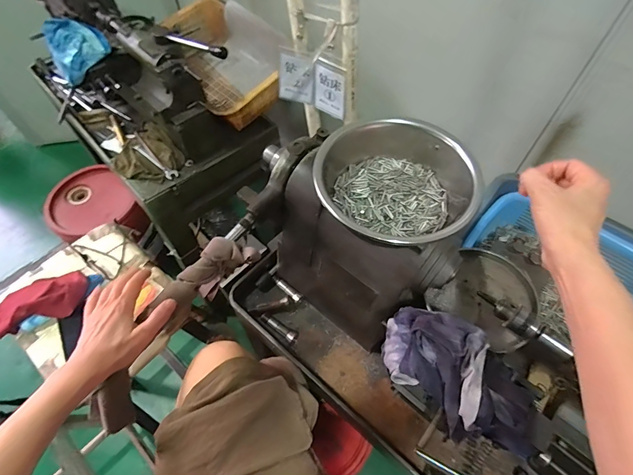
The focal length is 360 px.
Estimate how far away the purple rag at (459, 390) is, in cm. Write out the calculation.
Edges: (394, 313), (535, 450)
True size ≈ 21.8 cm
Size in the image = √((535 − 394)² + (450 − 313)²) = 197 px
Depth = focal length × true size ÷ size in the image = 360 × 21.8 ÷ 197 = 39.8 cm
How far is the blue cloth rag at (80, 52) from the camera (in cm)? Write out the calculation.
Edges: (45, 20), (93, 66)
True size ≈ 13.9 cm
Size in the image = √((93 − 45)² + (66 − 20)²) = 66 px
Depth = focal length × true size ÷ size in the image = 360 × 13.9 ÷ 66 = 75.8 cm
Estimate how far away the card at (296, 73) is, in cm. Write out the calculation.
Edges: (297, 52), (295, 101)
True size ≈ 8.7 cm
Size in the image = √((297 − 295)² + (101 − 52)²) = 49 px
Depth = focal length × true size ÷ size in the image = 360 × 8.7 ÷ 49 = 63.9 cm
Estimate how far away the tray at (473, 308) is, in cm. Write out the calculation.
Edges: (429, 288), (518, 349)
True size ≈ 14.9 cm
Size in the image = √((518 − 429)² + (349 − 288)²) = 108 px
Depth = focal length × true size ÷ size in the image = 360 × 14.9 ÷ 108 = 49.7 cm
